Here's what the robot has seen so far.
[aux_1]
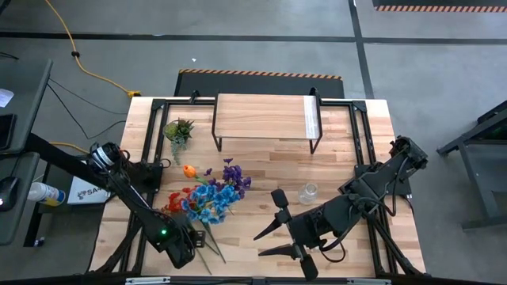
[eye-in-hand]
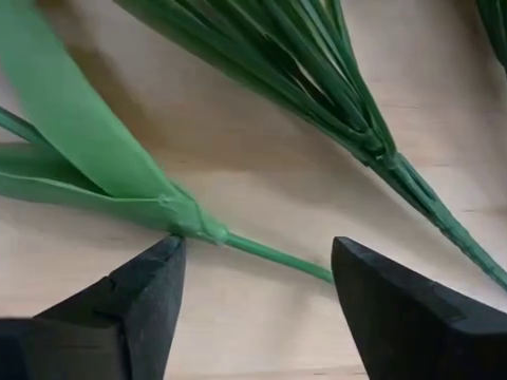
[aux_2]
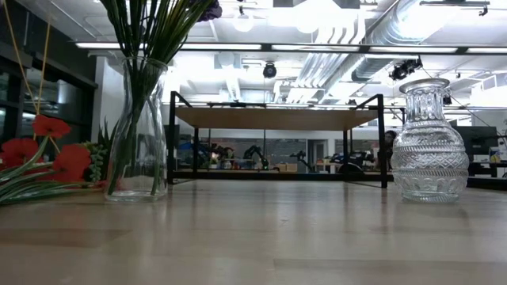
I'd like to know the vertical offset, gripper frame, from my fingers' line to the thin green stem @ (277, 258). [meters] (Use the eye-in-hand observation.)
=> down by 0.006 metres
